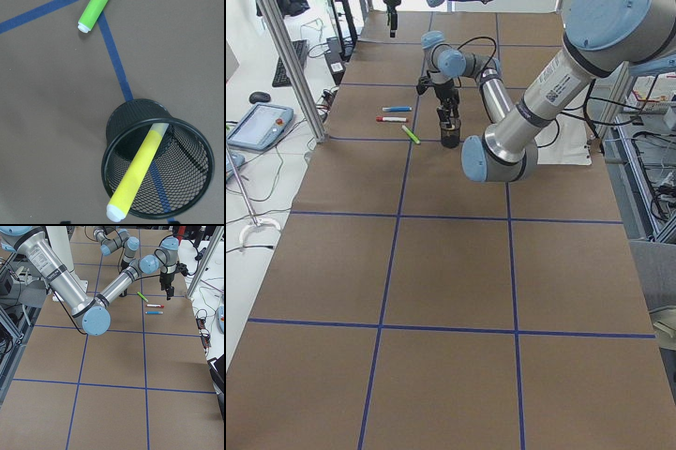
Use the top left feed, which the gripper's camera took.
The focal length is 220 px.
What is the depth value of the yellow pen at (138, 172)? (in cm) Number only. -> 17.8
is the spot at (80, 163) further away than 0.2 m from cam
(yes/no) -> Yes.
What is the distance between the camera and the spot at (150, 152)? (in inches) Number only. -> 7.8
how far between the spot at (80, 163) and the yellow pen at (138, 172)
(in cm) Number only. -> 11.6
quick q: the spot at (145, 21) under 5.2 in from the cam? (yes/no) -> No.
